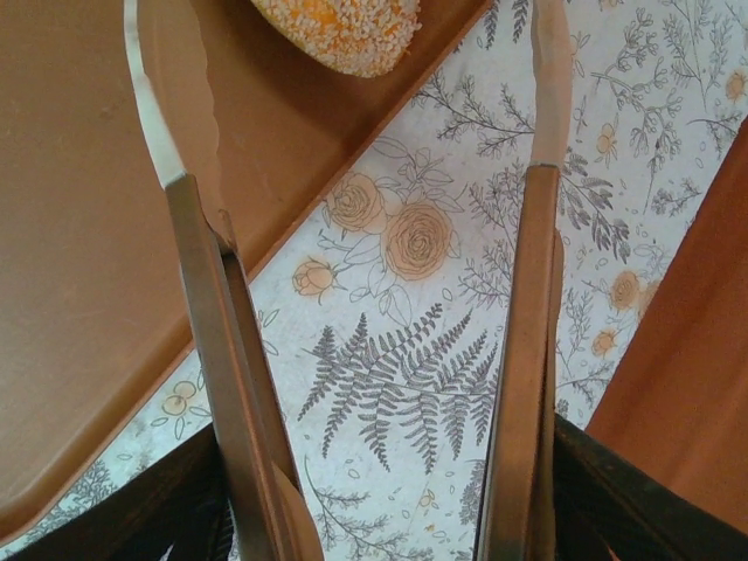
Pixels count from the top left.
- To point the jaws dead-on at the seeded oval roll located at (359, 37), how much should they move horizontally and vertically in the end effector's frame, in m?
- Left: 0.01 m, up: 0.08 m
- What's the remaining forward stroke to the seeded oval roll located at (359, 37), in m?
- 0.11 m
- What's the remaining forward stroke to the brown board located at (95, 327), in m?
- 0.07 m
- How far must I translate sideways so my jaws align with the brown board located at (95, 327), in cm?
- Left: 11 cm
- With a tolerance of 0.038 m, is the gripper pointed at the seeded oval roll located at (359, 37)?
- No
